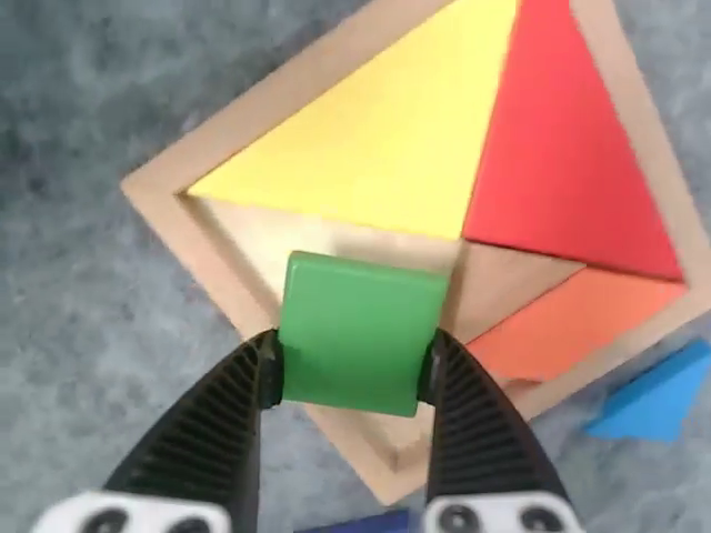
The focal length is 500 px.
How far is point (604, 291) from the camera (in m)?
0.140
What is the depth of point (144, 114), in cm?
12.2
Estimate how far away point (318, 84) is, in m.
0.116
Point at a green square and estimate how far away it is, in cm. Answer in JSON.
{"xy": [359, 321], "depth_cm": 11.7}
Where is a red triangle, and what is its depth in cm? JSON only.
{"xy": [561, 191], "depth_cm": 13.0}
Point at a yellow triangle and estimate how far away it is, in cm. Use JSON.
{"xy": [381, 152], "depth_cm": 12.2}
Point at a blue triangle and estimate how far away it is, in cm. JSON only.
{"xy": [648, 410], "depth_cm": 15.7}
